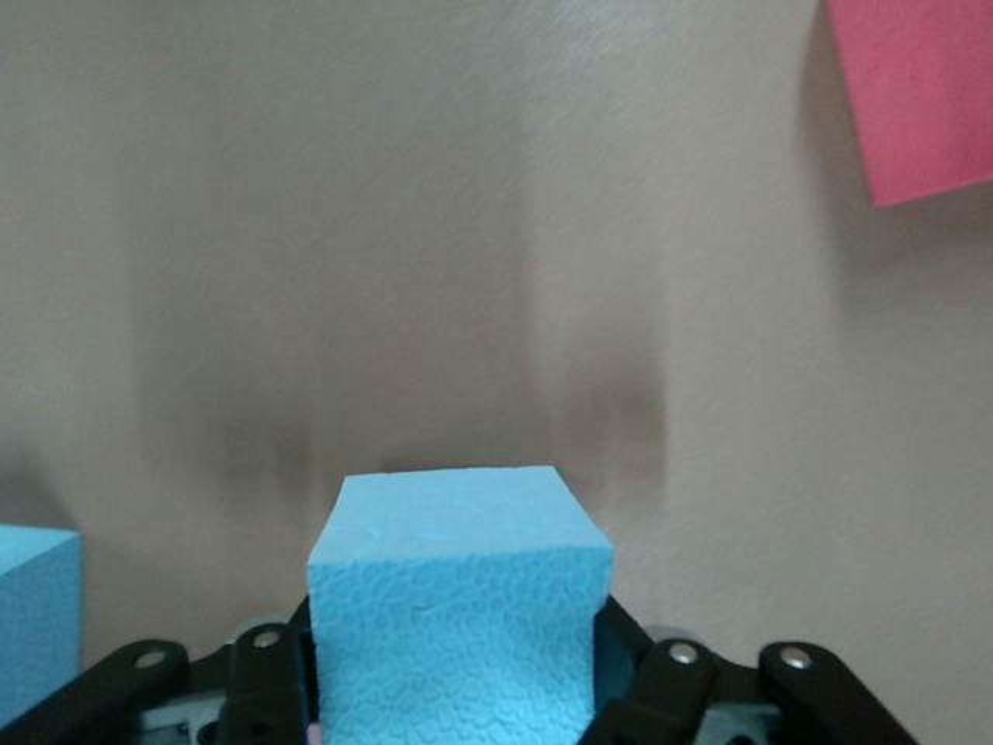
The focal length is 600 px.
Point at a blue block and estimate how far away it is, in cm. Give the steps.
Position in the image: (460, 582)
Edges: (311, 606), (601, 606)
Span in pixels = 601 - 311 = 290 px
Physical span: about 5.8 cm
Depth = focal length * physical span / span in pixels = 600 * 5.8 / 290 = 12.0 cm
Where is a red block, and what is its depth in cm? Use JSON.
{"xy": [916, 55], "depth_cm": 13.6}
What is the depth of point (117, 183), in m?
0.165
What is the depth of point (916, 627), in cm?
18.1
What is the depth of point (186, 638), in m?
0.182
